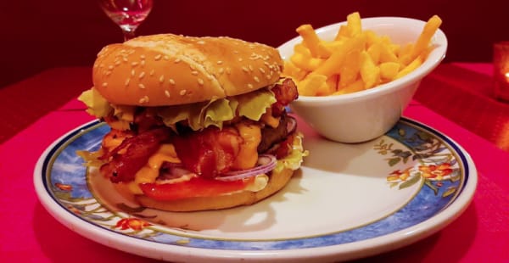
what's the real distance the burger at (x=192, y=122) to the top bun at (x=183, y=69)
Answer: It comes to 3.1 cm.
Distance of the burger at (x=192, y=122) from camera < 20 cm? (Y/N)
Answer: N.
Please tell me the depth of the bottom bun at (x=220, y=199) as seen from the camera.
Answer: It's roughly 40.2 cm from the lens.
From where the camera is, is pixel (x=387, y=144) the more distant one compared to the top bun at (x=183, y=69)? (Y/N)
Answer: Y.
